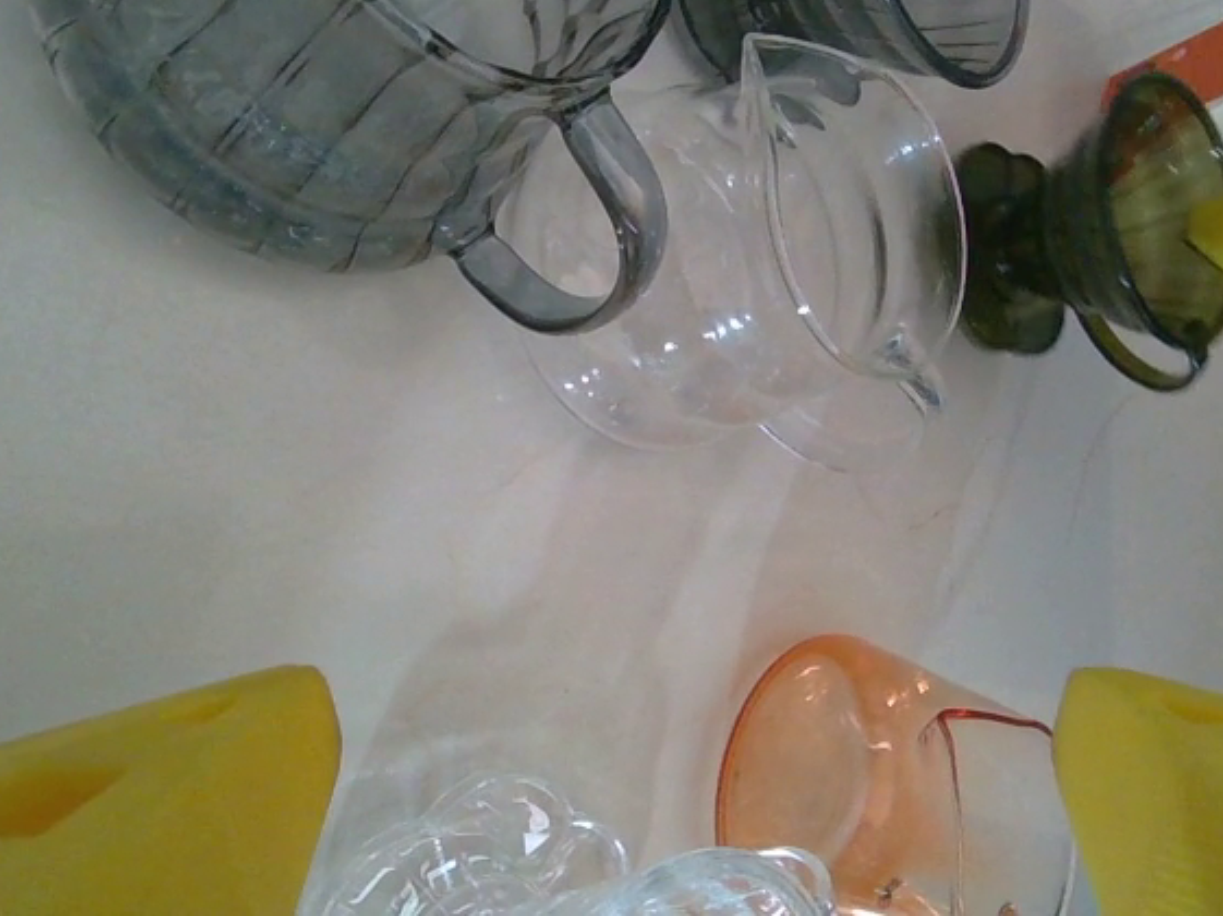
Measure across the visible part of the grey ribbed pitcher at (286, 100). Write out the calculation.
Real size ≈ 10.2 cm
Edge pixels: (75, 100), (609, 100)
Apparent size = 609 - 75 = 534 px
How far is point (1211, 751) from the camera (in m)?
0.070
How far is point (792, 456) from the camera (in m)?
0.321
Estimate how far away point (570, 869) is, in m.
0.241
